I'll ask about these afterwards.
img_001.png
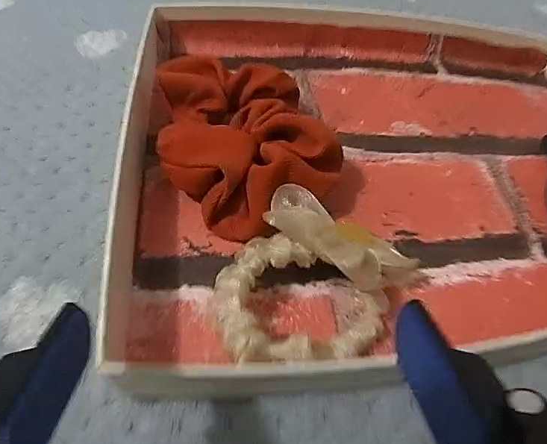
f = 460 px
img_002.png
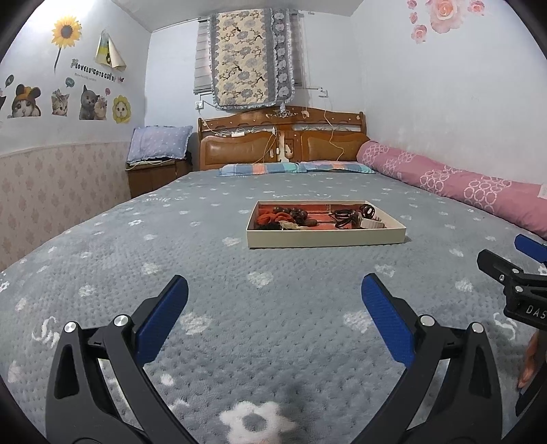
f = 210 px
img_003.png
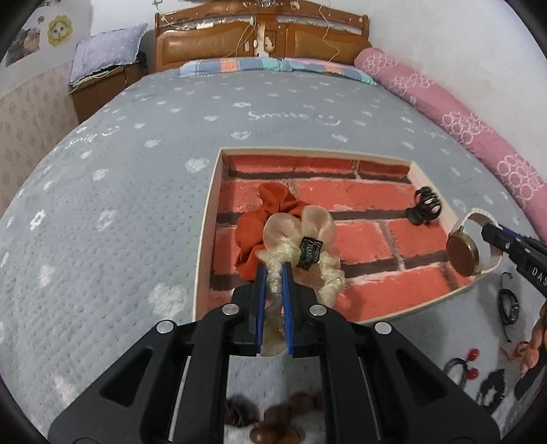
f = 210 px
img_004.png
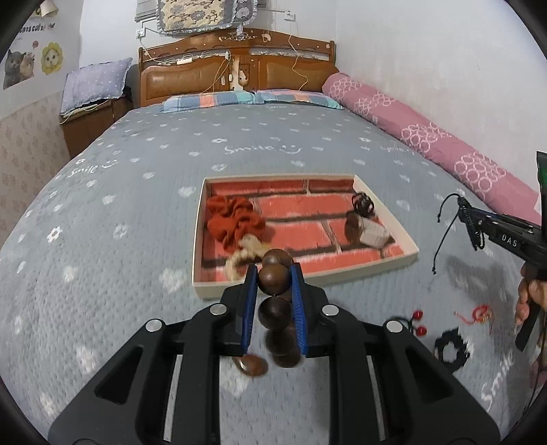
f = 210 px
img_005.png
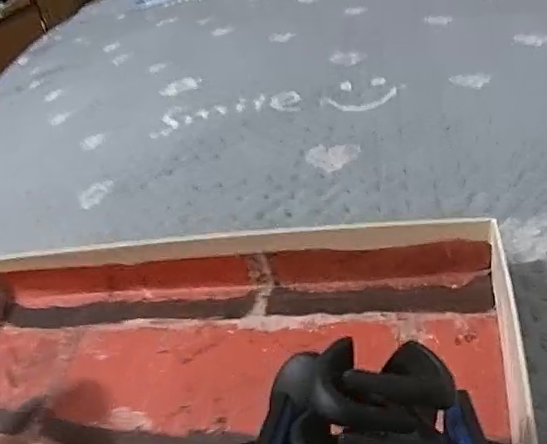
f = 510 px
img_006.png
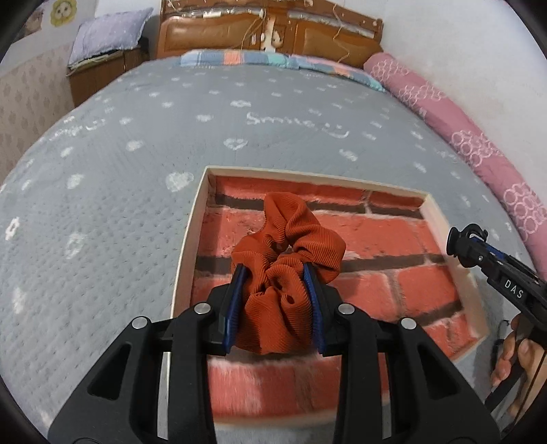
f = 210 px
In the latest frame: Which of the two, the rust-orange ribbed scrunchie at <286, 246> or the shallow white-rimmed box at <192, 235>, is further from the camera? The shallow white-rimmed box
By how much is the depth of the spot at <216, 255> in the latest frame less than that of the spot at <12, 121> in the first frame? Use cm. 5.5 cm
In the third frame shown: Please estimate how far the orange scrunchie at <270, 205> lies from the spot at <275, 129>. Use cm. About 26.8 cm
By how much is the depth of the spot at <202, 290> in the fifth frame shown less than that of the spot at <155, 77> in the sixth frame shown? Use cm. 39.7 cm
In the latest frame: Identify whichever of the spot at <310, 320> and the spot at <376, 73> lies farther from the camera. The spot at <376, 73>
